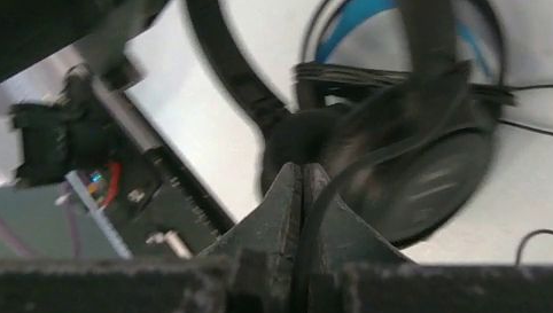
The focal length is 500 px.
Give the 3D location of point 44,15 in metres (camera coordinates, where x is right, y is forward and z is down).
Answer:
(-0.064, 0.137, -0.039)

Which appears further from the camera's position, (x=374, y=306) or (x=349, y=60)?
(x=349, y=60)

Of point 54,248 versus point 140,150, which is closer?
point 140,150

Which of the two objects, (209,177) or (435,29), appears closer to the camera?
(435,29)

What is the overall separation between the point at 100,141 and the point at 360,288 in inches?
23.54

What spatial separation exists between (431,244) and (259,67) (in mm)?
240

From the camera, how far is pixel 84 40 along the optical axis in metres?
0.160

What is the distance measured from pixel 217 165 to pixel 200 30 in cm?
29.6

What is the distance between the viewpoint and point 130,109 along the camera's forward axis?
1.996 feet

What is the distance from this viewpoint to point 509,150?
1.282 feet

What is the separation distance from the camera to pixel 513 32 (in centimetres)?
37.9

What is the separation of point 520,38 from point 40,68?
604 mm

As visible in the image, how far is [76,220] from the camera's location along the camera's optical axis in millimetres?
674

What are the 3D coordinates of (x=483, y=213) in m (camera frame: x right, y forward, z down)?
(0.173, 0.407, 0.047)

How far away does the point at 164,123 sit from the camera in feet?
1.910

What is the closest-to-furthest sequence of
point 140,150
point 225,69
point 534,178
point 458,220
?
1. point 225,69
2. point 534,178
3. point 458,220
4. point 140,150

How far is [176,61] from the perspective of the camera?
563mm

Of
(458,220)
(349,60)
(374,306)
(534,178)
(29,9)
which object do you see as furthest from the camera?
(349,60)

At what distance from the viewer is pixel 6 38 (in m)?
0.134

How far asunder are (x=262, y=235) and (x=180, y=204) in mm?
498

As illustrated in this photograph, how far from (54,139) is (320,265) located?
0.516 meters

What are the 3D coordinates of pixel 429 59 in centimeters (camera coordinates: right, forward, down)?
(5.1, 16.1, -3.3)

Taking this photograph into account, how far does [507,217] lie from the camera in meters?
0.398
